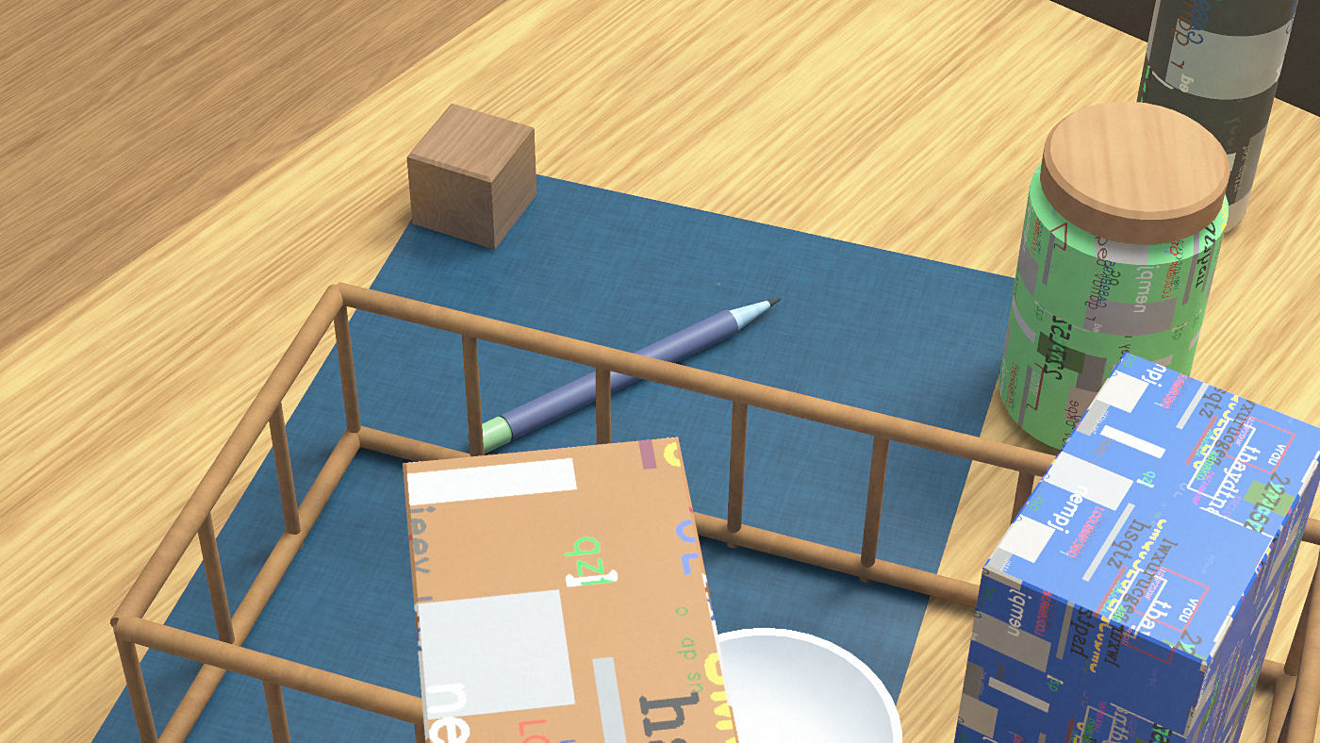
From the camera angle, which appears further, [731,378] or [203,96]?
[203,96]

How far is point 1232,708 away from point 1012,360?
201mm

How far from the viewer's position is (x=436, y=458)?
0.85 meters

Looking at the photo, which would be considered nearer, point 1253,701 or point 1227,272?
point 1253,701

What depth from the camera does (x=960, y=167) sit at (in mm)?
988

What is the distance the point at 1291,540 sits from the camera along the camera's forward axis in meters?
0.66

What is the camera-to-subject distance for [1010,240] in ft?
3.13

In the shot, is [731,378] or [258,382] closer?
[731,378]

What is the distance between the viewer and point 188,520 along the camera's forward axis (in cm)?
73.0

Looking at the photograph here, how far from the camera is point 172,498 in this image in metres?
0.85

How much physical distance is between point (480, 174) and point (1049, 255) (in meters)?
0.24

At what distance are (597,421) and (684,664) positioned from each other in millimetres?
382

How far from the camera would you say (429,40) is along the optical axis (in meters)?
2.22

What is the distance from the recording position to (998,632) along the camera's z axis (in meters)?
0.63

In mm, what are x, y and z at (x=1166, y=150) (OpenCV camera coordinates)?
(177, -77, 803)

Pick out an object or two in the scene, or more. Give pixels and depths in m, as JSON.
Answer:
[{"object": "pen", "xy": [585, 385], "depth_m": 0.876}, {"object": "block", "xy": [472, 175], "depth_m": 0.921}]

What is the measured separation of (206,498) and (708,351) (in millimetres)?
239

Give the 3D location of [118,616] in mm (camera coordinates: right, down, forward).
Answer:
(-165, 75, 702)
